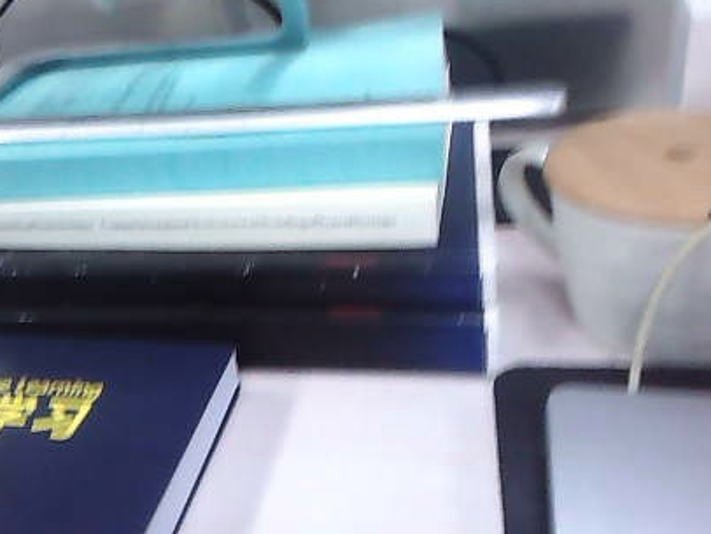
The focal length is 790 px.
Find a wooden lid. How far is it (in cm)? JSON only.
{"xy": [645, 165], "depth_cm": 32.6}
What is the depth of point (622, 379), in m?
0.33
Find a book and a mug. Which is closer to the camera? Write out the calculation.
Book: at (361, 216), depth ≈ 35.6 cm
Mug: at (613, 259), depth ≈ 31.6 cm
Compare the depths: 31.6 < 35.6
Answer: mug
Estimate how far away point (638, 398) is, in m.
0.28
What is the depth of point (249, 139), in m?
0.36
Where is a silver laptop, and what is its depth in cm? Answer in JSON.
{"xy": [692, 496], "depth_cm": 24.7}
